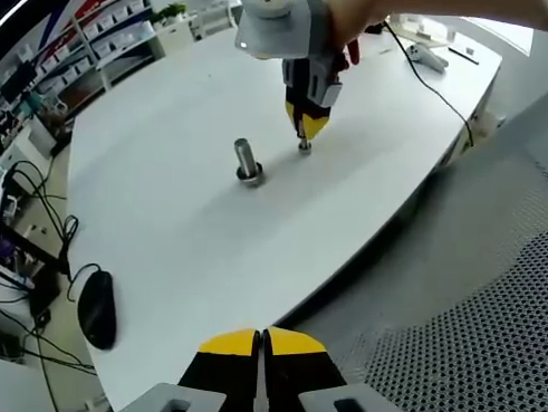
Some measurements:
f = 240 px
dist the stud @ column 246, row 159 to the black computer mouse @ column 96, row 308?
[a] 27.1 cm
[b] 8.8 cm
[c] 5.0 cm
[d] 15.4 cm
a
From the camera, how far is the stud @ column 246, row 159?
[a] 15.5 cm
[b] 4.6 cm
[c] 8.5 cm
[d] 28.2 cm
d
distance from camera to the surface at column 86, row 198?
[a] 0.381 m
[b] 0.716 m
a
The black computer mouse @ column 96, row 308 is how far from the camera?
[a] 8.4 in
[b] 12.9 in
a
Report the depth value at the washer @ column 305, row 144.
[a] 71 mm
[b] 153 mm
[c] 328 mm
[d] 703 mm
c
